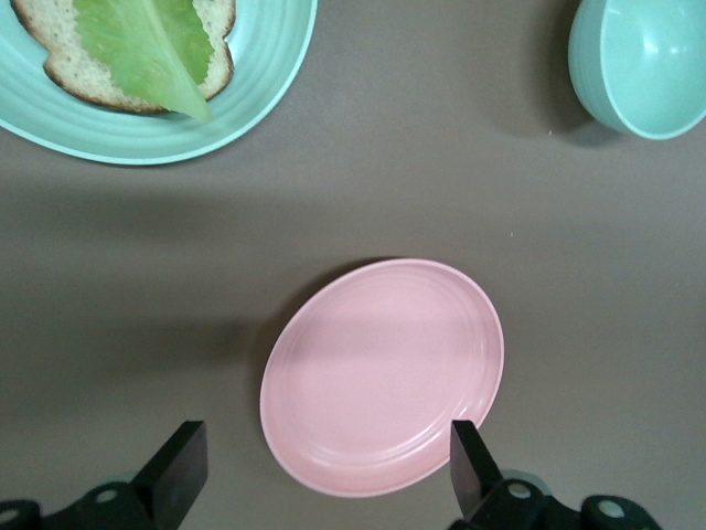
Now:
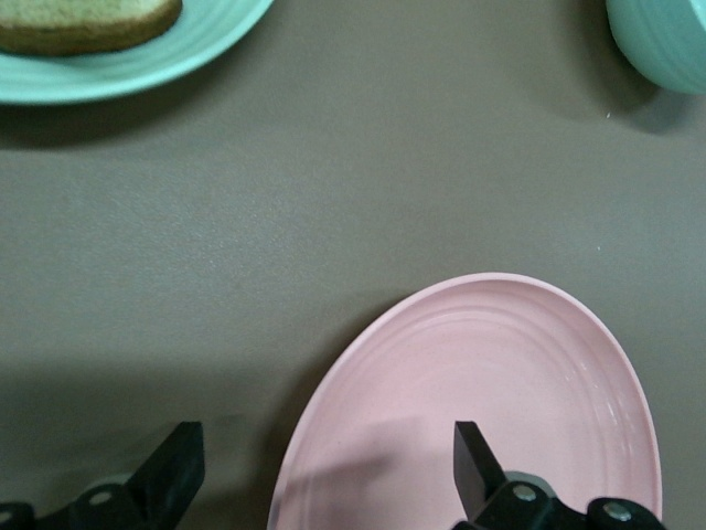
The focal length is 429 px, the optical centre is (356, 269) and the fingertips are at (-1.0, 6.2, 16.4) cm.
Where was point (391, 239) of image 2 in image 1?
[359, 224]
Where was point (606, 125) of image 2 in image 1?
[545, 141]
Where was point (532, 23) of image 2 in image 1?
[505, 56]
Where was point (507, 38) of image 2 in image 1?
[481, 70]
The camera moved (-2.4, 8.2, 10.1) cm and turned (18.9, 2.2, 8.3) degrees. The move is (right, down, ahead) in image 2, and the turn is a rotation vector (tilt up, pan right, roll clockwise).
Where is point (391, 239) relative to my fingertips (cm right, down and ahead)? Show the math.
Match in image 1: (359, 224)
Lens distortion: small
Corrected for the turn = (359, 224) rotated by (-18.9, -2.2, -8.3) degrees = (346, 368)
Parallax in y = 368 − 239 = 129 px
Pixels from centre = 368 − 269 = 99 px
Depth = (focal length × move down − pixels from centre × move ahead) ÷ parallax = (429 × 8.2 − 99 × 10.1) ÷ 129 = (3517.8 − 999.9) ÷ 129 = 2517.9 ÷ 129 = 19.5 cm
Right of the camera = (x − centre x) × depth ÷ focal length = (391 − 356) × 19.5 ÷ 429 = 1.6 cm
Down from the camera = (y − centre y) × depth ÷ focal length = (239 − 269) × 19.5 ÷ 429 = -1.4 cm
From the fingertips = (right, down, depth) − fingertips = (1.6, -1.4, 19.5) − (-1.0, 6.2, 16.4) = (2.6, -7.6, 3.1) cm
Between the fingers? no
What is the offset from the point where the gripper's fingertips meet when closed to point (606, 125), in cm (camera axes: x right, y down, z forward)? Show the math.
Match in image 1: (545, 141)
Lens distortion: small
Corrected for the turn = (545, 141) rotated by (-18.9, -2.2, -8.3) degrees = (508, 264)
Parallax in y = 264 − 125 = 139 px
Pixels from centre = 264 − 269 = -5 px
Depth = (focal length × move down − pixels from centre × move ahead) ÷ parallax = (429 × 8.2 − (-5) × 10.1) ÷ 139 = (3517.8 − (-50.5)) ÷ 139 = 3568.3 ÷ 139 = 25.7 cm
Right of the camera ≈ 15.1 cm
Down from the camera ≈ -8.8 cm
From the fingertips = (right, down, depth) − fingertips = (15.1, -8.8, 25.7) − (-1.0, 6.2, 16.4) = (16.1, -15.0, 9.3) cm
Between the fingers? no
